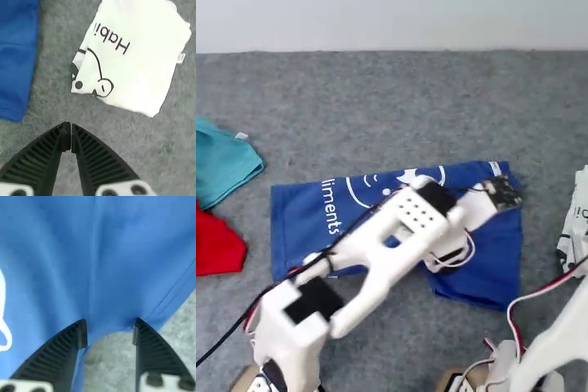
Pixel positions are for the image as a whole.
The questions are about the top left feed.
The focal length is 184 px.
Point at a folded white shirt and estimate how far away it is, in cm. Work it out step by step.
Pixel: (133, 53)
Edges: (85, 34), (175, 64)
Apparent size = √((175 - 85)² + (64 - 34)²) = 95 px
Physical size ≈ 14.0 cm
Depth = focal length · physical size / apparent size = 184 · 14.0 / 95 = 27.1 cm
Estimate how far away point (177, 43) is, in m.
0.27
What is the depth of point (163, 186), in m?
0.33
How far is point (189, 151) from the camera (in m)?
0.34
